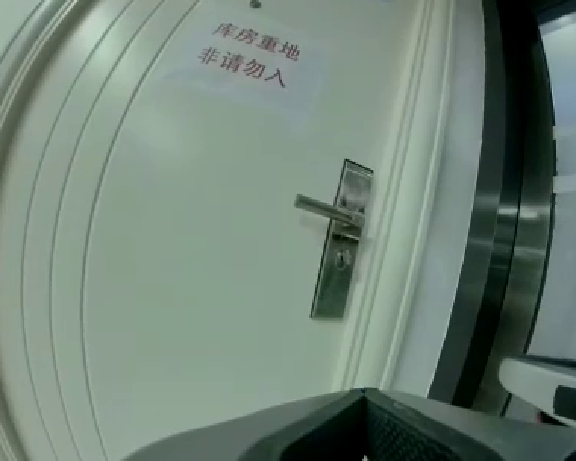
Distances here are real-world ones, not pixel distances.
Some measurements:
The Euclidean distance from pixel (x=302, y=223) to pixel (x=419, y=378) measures 486 mm.
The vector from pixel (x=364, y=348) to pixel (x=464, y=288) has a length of 315 mm.
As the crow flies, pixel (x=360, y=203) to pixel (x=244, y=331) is 340 mm.
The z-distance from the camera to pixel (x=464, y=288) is 452 mm.
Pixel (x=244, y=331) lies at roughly 408 mm from the camera.
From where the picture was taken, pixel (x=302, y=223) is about 446 mm away.
